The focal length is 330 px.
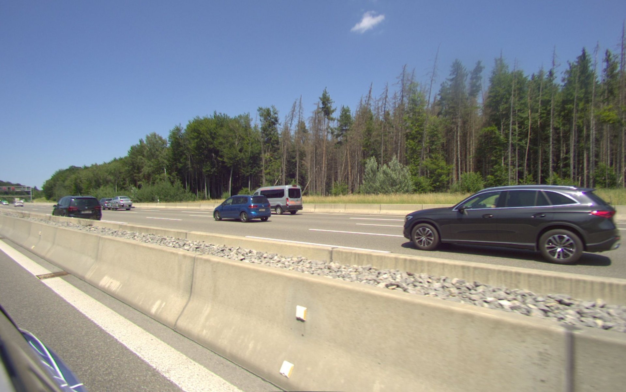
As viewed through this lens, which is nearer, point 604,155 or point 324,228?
point 324,228

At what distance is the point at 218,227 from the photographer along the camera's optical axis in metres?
16.7

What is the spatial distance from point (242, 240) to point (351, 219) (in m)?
12.3

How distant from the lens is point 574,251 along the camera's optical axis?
260 inches

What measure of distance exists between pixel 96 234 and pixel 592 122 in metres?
66.4

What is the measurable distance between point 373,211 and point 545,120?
146 ft

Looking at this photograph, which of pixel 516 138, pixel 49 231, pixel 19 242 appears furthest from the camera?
pixel 516 138

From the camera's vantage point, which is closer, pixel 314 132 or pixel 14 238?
pixel 14 238

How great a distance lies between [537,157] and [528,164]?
9.50 metres

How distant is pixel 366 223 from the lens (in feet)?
60.9

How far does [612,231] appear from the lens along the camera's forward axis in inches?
245

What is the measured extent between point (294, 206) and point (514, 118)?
48.8m

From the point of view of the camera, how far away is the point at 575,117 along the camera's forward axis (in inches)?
2126

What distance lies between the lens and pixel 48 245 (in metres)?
8.62

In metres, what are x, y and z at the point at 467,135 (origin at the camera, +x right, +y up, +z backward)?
(35.72, 12.98, -73.03)

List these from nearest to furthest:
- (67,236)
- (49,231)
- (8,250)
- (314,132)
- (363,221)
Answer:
1. (67,236)
2. (49,231)
3. (8,250)
4. (363,221)
5. (314,132)

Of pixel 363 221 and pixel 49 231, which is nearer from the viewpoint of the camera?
pixel 49 231

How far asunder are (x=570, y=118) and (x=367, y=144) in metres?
31.6

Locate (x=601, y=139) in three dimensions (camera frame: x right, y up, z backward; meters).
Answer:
(48.43, 8.90, -53.79)

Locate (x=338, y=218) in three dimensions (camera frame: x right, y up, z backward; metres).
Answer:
(2.19, -1.63, -23.67)

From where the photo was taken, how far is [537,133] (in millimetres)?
56668

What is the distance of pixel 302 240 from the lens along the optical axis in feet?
36.5

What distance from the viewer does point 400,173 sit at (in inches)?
1705
